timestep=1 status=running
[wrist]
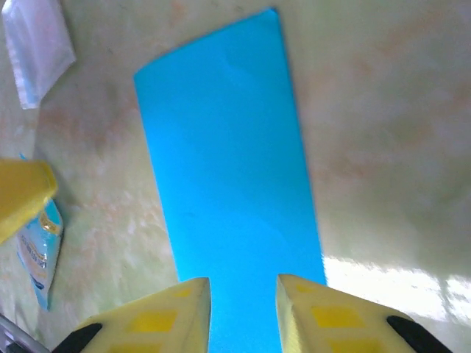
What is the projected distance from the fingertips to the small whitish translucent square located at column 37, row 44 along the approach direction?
About 19.8 centimeters

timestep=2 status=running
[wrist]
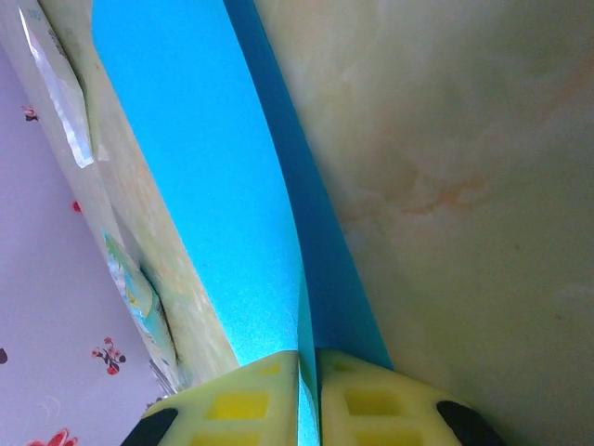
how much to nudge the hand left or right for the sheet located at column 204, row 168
2.9 centimeters left

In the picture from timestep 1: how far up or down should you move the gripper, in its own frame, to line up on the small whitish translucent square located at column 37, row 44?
7.4 centimeters up

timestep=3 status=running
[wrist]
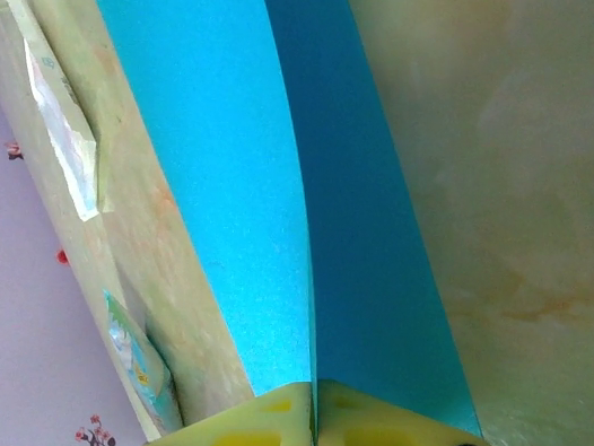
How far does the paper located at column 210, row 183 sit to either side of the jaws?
2.8 centimeters left

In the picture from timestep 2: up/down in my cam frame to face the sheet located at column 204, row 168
Up

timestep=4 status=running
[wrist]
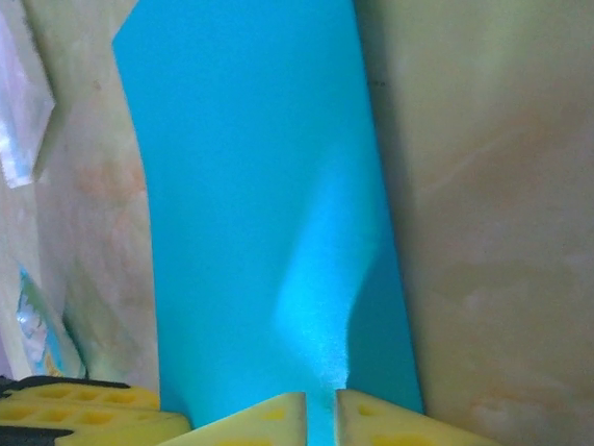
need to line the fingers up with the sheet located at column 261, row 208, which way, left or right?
Left

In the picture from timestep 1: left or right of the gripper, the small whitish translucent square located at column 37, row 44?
Left

